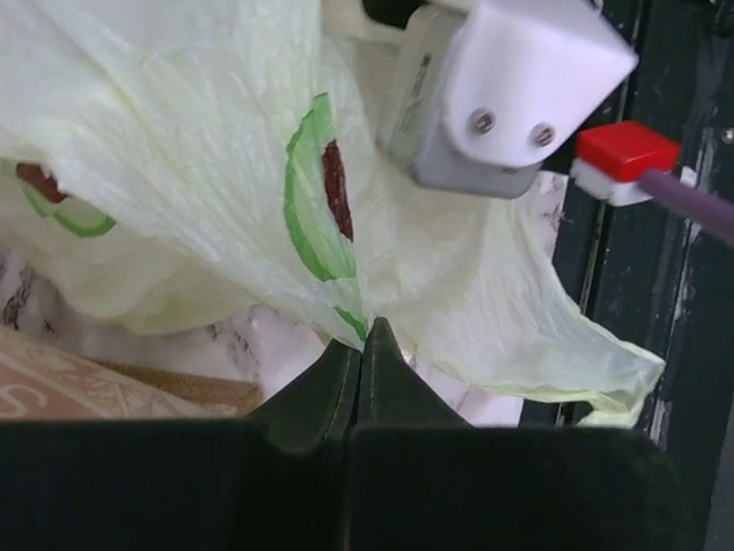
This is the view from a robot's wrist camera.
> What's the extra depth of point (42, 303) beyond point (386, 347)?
My estimate is 17.8 cm.
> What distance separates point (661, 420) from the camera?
About 36.3 cm from the camera.
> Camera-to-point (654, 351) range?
36.0 cm from the camera.
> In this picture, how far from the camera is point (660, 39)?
34.4 cm from the camera.
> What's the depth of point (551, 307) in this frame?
Roughly 23.2 cm.
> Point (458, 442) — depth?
The camera is 3.3 cm from point (458, 442).
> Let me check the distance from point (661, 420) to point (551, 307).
Close to 20.1 cm.
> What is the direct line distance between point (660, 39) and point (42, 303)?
Best guess: 41.8 cm.
